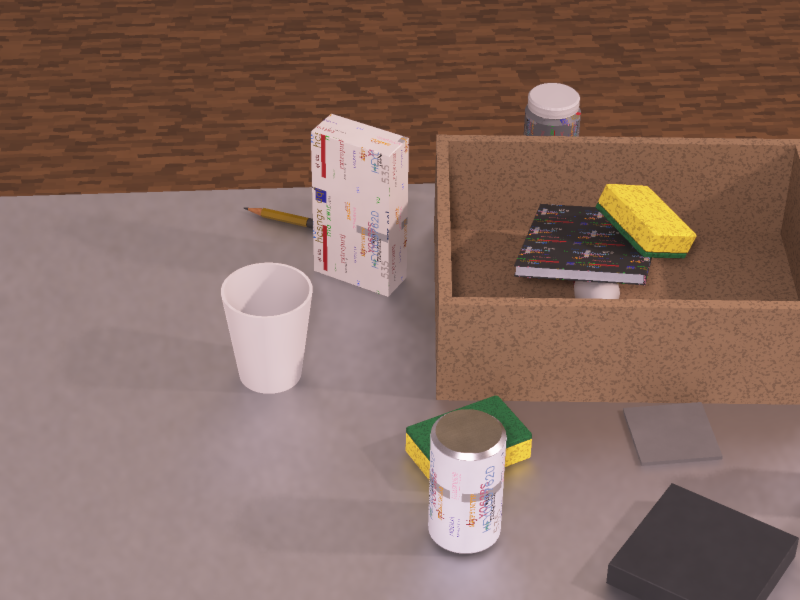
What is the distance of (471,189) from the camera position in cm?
197.9

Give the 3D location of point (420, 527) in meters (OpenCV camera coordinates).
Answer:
(0.019, 0.208, 1.646)

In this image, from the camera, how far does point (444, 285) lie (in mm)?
1738

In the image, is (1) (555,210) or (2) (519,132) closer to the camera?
(1) (555,210)

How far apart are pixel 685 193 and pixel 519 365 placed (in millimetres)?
347

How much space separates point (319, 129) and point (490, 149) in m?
0.21

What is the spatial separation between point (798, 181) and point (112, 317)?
743 mm

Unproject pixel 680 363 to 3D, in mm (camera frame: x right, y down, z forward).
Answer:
(274, 62, 1756)

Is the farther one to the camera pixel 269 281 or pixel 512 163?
pixel 512 163

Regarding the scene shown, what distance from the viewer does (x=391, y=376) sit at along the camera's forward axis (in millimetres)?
1815

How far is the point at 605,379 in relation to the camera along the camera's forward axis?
176.9 centimetres

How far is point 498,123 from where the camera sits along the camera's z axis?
3817mm

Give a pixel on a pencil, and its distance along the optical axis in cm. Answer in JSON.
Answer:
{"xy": [283, 216], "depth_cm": 201.9}

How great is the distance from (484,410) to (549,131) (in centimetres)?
38.8

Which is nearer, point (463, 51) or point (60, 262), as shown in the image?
point (60, 262)

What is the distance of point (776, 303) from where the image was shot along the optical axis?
1720 millimetres

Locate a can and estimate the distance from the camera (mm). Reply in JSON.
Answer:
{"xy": [466, 480], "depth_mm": 1560}

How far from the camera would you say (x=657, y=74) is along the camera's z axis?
398.4cm

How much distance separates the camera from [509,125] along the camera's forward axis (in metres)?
3.81
